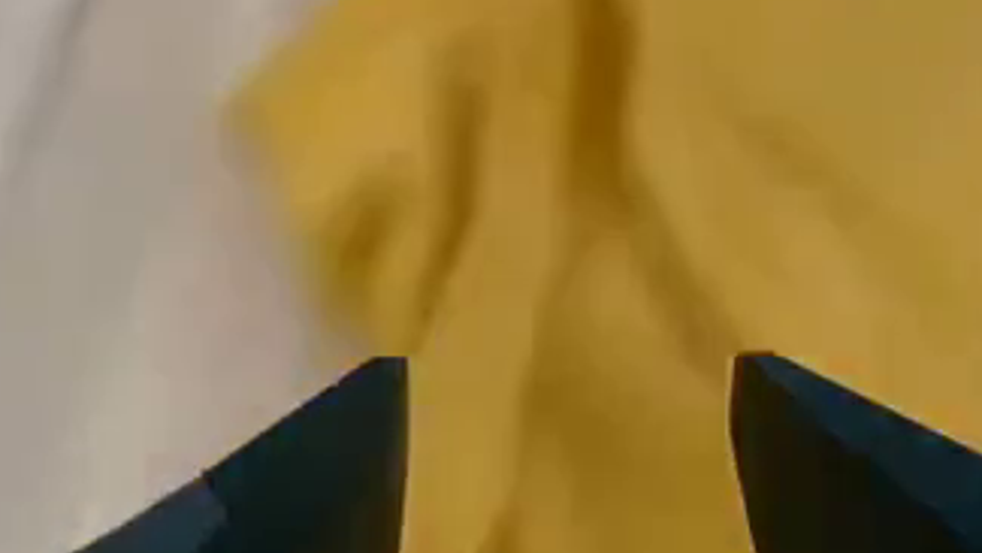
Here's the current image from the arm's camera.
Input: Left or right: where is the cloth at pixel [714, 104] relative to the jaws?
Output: right
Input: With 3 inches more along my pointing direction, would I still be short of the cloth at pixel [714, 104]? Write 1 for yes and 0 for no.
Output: 1
